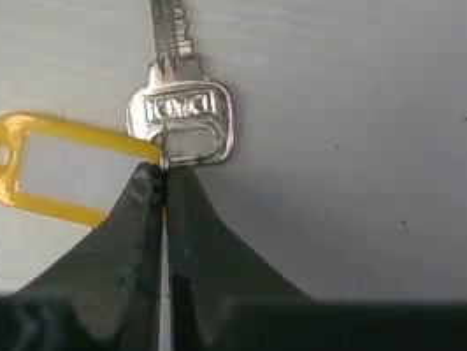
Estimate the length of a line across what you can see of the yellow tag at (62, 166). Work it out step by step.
Real size ≈ 2.2 cm
Edges: (51, 214), (74, 123)
Size in pixels = √((74 − 51)² + (214 − 123)²) = 94 px
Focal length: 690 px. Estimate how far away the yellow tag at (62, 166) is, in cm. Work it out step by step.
Distance = focal length × real size / size in pixels = 690 × 2.2 / 94 = 16.1 cm
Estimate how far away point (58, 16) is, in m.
0.165
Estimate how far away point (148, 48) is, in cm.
16.1
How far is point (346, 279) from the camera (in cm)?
14.7
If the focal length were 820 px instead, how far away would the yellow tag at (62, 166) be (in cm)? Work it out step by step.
Distance = focal length × real size / size in pixels = 820 × 2.2 / 94 = 19.2 cm
